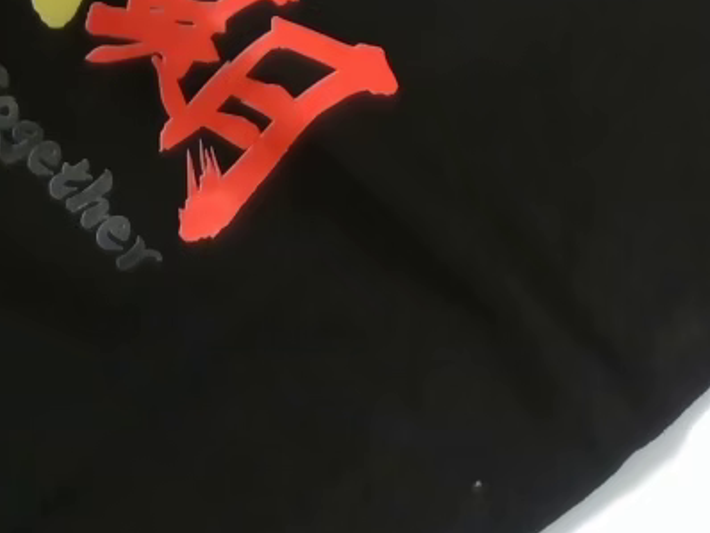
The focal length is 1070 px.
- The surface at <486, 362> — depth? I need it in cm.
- 26.3 centimeters
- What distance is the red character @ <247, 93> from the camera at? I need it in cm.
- 27.0 centimeters
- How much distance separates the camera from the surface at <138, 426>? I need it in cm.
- 27.1 centimeters
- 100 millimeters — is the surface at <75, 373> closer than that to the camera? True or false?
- false
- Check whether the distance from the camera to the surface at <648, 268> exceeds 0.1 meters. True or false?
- true
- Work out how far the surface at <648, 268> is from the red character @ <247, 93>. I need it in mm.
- 108 millimeters
